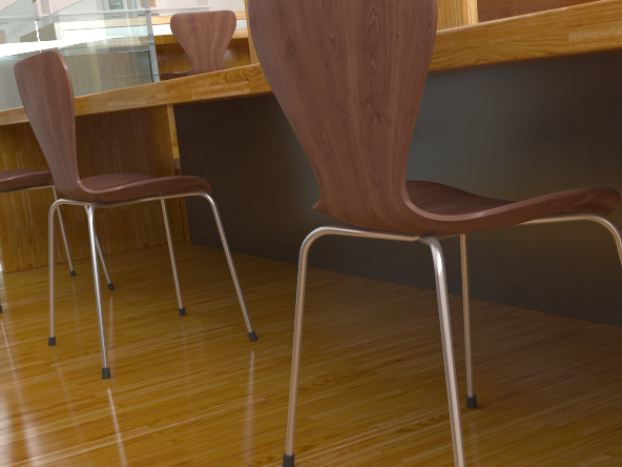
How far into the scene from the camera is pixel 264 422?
160 centimetres

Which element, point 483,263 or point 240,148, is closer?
point 483,263

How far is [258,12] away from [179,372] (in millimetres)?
945

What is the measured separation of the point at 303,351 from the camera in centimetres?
202

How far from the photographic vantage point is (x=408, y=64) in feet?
3.34

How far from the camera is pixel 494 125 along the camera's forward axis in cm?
218

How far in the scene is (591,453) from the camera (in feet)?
4.37

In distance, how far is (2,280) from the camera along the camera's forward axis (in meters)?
3.40

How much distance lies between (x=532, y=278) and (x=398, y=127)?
1189 millimetres

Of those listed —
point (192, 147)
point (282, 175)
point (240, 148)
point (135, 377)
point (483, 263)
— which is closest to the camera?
point (135, 377)

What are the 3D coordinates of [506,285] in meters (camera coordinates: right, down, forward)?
(0.47, 0.12, 2.23)

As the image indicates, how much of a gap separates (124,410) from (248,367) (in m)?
0.30

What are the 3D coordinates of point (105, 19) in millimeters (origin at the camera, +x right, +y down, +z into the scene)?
(-945, -982, 4305)

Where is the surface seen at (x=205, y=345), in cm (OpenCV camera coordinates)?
(-25, 26, 216)

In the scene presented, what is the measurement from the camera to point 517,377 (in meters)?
1.71

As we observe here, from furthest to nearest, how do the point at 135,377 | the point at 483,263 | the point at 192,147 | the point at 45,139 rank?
the point at 192,147, the point at 483,263, the point at 45,139, the point at 135,377

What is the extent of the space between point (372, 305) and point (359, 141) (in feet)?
4.25

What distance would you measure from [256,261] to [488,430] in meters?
1.84

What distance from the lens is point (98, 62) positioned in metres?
3.79

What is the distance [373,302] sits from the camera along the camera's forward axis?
7.95ft

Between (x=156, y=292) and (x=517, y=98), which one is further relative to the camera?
(x=156, y=292)

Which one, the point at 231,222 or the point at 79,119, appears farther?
the point at 79,119

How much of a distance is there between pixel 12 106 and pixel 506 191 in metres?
2.18
